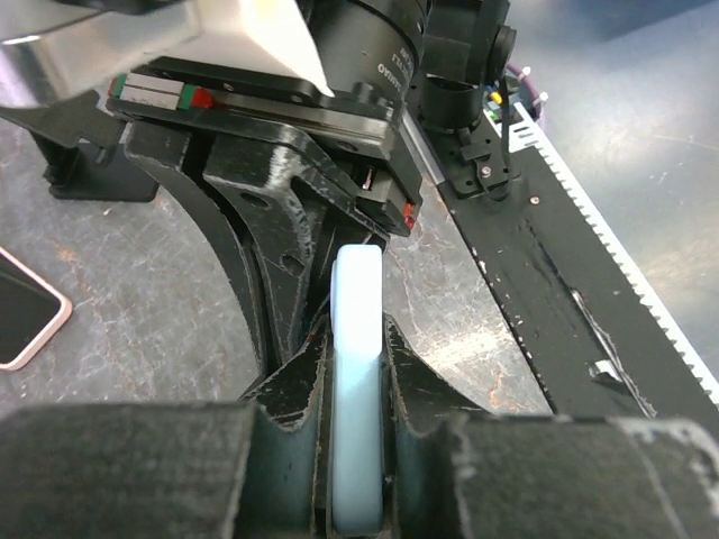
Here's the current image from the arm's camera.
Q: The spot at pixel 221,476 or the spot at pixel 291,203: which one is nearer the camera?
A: Should be the spot at pixel 221,476.
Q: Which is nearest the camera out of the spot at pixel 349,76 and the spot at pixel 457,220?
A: The nearer one is the spot at pixel 349,76.
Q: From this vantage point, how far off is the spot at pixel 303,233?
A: 4.9 inches from the camera.
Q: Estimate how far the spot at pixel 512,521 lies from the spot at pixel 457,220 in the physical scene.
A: About 15.9 inches.
